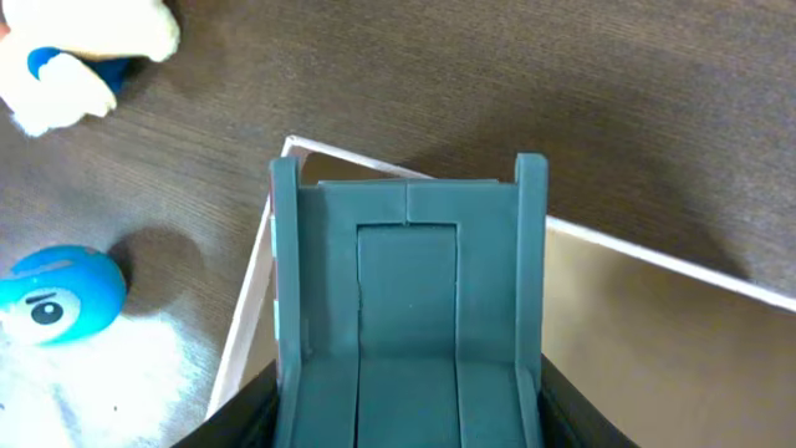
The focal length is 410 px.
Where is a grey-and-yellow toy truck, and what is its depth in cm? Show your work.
Location: (409, 312)
Edges: (275, 300), (541, 300)
Size in the image = 541 - 275 = 266 px
True size ≈ 5.1 cm
Distance from the camera = focal length * true size / size in the image = 410 * 5.1 / 266 = 7.9 cm
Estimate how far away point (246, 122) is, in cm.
24.2
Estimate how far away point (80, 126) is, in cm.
27.3
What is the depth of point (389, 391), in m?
0.076
